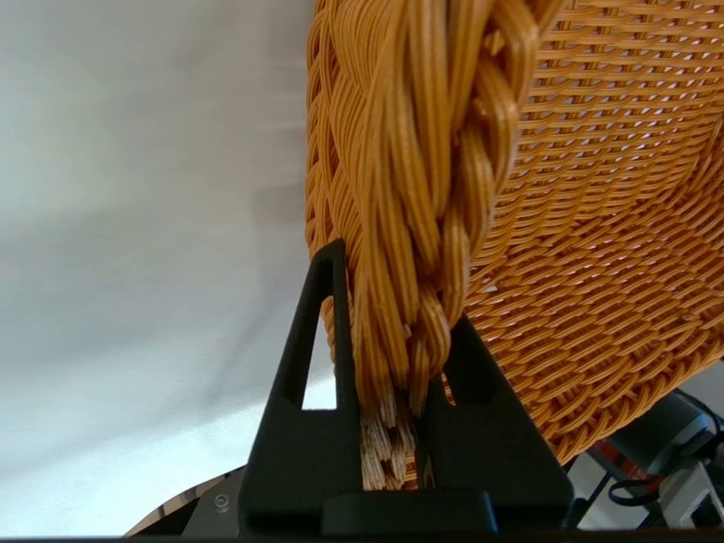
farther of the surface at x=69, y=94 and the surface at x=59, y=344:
surface at x=59, y=344
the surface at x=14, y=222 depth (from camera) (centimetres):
13
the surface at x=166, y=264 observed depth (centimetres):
17
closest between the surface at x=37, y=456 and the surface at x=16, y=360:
surface at x=16, y=360
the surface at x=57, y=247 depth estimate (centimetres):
14
